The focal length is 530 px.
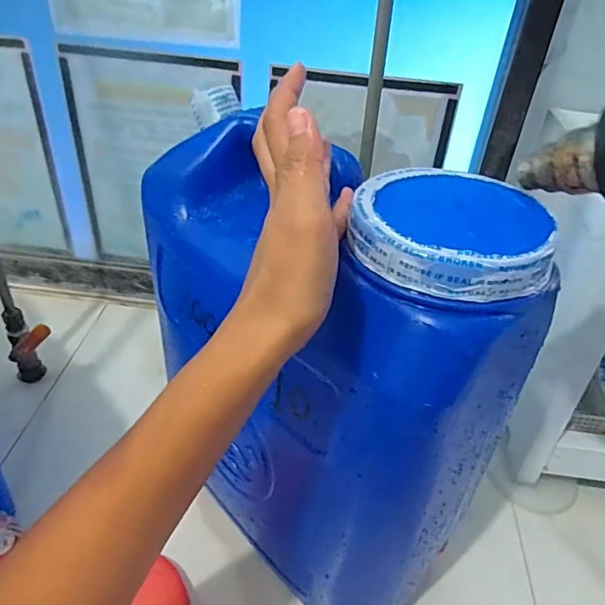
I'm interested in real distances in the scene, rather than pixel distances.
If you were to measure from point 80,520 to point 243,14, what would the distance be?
581 mm

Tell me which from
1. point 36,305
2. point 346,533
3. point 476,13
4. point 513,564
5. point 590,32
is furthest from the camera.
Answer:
point 36,305

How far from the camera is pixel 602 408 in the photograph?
630 mm

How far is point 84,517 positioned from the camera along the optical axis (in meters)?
0.253

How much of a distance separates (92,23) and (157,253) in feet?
1.241

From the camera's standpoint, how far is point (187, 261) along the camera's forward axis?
420 millimetres

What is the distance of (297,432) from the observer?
364 millimetres

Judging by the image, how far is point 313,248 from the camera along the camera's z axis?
0.753 feet

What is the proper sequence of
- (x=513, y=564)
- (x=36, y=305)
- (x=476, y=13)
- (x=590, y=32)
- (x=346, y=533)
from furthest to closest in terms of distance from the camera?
(x=36, y=305), (x=476, y=13), (x=590, y=32), (x=513, y=564), (x=346, y=533)

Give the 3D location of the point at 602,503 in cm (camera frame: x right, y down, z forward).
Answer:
(36.3, 24.3, 63.4)

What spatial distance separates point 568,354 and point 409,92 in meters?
0.366

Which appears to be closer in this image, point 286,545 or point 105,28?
point 286,545

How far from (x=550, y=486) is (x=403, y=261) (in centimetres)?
49.8

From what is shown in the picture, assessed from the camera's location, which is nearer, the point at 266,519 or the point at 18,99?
the point at 266,519

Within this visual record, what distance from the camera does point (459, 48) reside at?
2.357 feet

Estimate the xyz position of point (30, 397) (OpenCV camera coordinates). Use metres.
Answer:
(-0.354, 0.124, 0.693)

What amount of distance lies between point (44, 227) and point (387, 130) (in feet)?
1.795

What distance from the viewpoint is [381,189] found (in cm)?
32.4

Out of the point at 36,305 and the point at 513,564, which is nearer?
the point at 513,564

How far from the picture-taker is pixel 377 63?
0.457m

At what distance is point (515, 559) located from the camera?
57.1 centimetres

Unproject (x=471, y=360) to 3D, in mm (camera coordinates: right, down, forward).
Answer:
(93, 32, 288)

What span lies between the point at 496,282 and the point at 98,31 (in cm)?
60.5
